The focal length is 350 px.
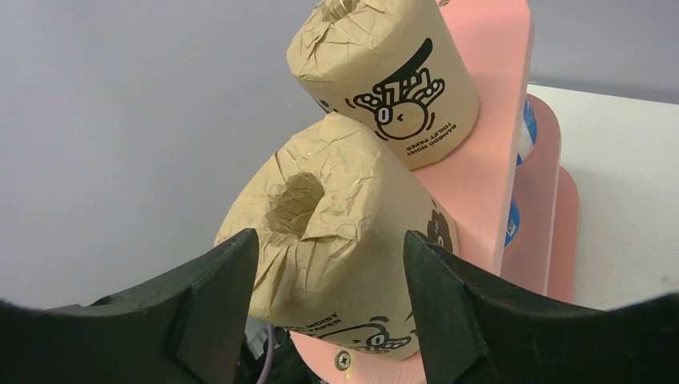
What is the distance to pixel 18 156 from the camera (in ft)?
1.38

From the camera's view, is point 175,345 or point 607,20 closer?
point 175,345

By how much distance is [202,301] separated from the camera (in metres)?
0.09

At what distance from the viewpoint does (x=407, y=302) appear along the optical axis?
0.18 meters

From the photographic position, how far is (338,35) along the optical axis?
0.689ft

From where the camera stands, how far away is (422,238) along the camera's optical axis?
12.6 centimetres

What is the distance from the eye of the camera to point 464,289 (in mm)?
82

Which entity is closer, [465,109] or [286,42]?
[465,109]

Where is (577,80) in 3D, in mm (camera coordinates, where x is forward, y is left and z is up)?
(605, -424, 196)

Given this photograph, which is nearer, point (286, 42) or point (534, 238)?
point (534, 238)

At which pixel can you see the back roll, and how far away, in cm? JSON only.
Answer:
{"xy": [385, 80], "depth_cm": 21.2}

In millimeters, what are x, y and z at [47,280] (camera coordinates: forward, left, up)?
(490, 413, -127)

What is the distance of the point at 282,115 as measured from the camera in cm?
61.3

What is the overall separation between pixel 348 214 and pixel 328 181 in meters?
0.02

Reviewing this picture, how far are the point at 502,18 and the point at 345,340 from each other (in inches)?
11.69

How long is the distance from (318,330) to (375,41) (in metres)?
0.16

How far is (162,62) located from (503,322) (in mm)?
535

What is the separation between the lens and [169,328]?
6.8 centimetres
